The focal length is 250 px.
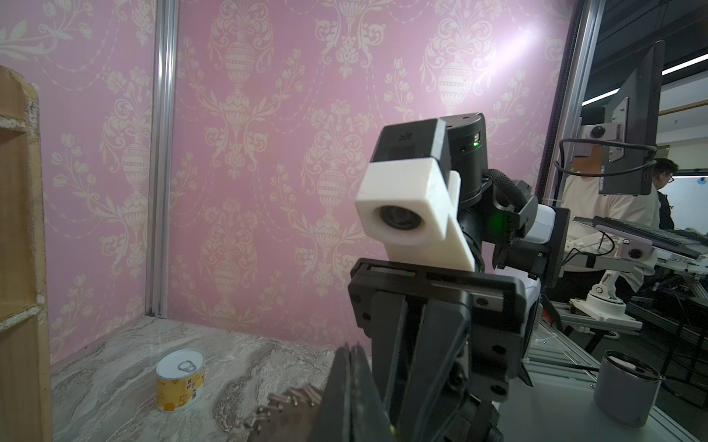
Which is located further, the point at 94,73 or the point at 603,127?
the point at 603,127

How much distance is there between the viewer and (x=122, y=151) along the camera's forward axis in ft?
1.931

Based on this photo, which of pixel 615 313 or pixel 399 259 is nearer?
pixel 399 259

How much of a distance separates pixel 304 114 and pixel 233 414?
625mm

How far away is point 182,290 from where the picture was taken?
73.9 centimetres

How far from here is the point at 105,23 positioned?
0.517 metres

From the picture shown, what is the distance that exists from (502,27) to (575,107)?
0.245 m

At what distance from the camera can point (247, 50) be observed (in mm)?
648

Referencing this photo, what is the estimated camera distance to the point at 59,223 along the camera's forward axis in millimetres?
490

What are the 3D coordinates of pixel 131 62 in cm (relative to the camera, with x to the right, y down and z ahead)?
(-51.3, -33.8, 58.0)

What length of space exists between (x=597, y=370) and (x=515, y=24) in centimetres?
88.7

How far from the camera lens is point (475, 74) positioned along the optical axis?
610 millimetres

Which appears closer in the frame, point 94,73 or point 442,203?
point 442,203

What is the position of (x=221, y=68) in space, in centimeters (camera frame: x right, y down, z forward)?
(-34.4, -36.7, 65.8)

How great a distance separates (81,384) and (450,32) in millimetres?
1039

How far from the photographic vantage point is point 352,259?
0.688 metres

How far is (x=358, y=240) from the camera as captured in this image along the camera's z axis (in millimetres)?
681

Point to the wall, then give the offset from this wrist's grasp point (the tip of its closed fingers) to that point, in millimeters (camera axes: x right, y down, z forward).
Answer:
(530, 36), offset (429, -454, 497)
